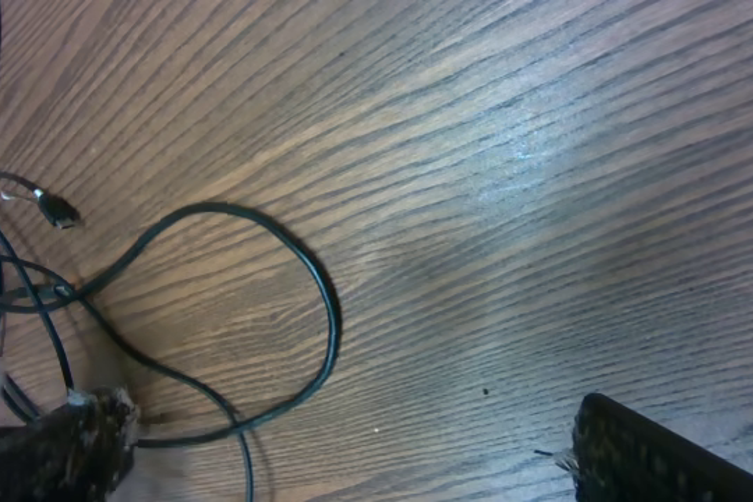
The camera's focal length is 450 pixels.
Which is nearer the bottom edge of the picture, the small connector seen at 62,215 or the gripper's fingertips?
the gripper's fingertips

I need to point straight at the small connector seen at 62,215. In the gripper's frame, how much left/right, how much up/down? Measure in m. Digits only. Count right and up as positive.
-0.182, -0.024

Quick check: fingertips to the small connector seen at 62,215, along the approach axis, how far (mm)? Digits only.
185

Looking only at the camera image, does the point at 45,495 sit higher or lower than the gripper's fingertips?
lower

